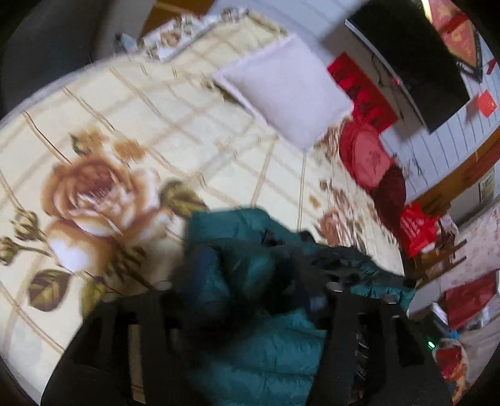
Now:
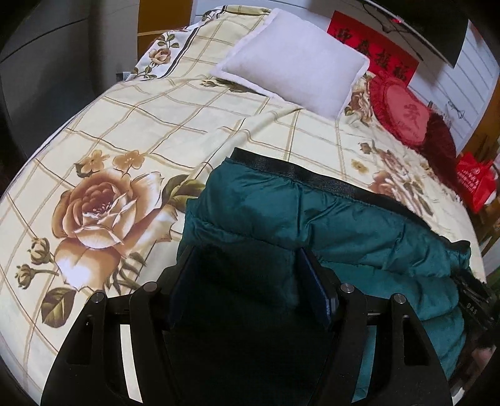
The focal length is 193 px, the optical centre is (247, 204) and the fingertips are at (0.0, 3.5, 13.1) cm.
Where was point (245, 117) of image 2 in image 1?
[234, 135]
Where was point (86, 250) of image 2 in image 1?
[83, 235]
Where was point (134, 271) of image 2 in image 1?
[136, 262]
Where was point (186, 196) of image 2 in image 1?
[183, 202]
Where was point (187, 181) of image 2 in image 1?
[182, 187]
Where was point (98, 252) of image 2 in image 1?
[97, 239]
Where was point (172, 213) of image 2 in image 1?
[170, 215]
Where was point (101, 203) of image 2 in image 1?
[98, 188]
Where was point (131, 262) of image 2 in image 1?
[132, 254]
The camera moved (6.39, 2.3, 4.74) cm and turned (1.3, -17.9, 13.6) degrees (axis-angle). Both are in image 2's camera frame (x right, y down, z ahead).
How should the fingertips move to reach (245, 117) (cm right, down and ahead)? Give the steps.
Same point in image 1: (234, 135)
Lens distortion: small
Corrected for the turn = (234, 135) rotated by (-1.3, 17.9, -13.6) degrees = (279, 137)
Parallax in x = 279 - 245 = 34 px
Pixels from centre = 279 - 247 = 32 px
Depth = (focal length * move right - pixels from centre * move ahead) / parallax = (193 * 6.39 - 32 * 4.74) / 34 = (1233.27 - 151.68) / 34 = 1081.59 / 34 = 31.8 cm
Right of the camera ≈ -0.3 cm
Down from the camera ≈ -15.4 cm
From the fingertips = (right, down, depth) - fingertips = (-0.3, -15.4, 31.8) - (0.0, 3.5, 13.1) = (-0.3, -18.9, 18.7) cm
If I closed now, would that point be between the fingertips? no
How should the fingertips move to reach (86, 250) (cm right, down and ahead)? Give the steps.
Same point in image 1: (83, 235)
Lens distortion: too large to triangulate
Estimated depth ≈ 15.3 cm
Right of the camera ≈ -17.9 cm
Down from the camera ≈ 5.1 cm
From the fingertips = (right, down, depth) - fingertips = (-17.9, 5.1, 15.3) - (0.0, 3.5, 13.1) = (-17.9, 1.6, 2.2) cm
If I closed now, would that point be between the fingertips? no
